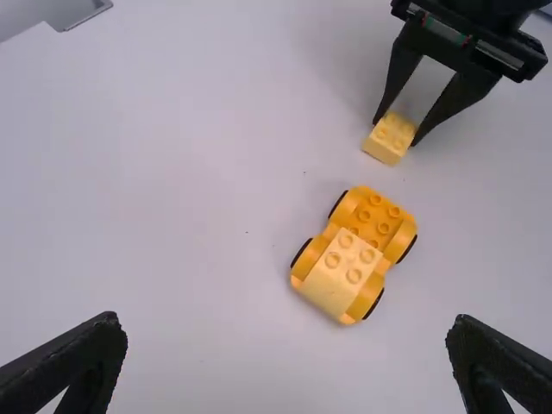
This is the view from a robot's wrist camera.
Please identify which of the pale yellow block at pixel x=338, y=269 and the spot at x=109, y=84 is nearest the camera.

pale yellow block at pixel x=338, y=269

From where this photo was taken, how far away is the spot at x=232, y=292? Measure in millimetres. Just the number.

241

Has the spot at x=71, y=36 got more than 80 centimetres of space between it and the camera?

No.

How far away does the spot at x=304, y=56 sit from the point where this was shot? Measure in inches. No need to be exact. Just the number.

13

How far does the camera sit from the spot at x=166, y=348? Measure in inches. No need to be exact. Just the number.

9

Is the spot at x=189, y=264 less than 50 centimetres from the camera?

Yes.

